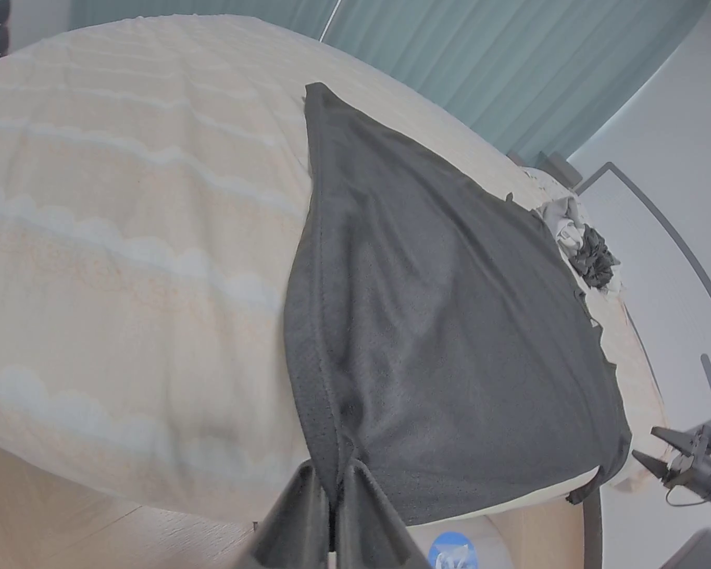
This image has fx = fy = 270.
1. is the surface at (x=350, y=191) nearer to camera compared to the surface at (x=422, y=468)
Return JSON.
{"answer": false}
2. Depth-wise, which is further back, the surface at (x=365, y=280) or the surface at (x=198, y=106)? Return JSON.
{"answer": "surface at (x=198, y=106)"}
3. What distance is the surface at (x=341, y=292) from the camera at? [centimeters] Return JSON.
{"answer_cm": 14.8}
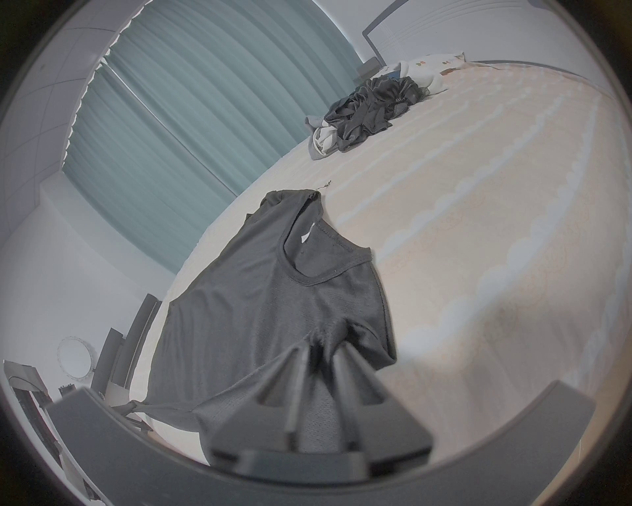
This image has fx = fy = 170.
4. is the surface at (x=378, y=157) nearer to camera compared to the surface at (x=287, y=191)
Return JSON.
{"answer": true}
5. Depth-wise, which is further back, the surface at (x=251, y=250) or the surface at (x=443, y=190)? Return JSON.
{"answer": "surface at (x=251, y=250)"}
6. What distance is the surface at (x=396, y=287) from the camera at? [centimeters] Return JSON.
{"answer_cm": 11.2}
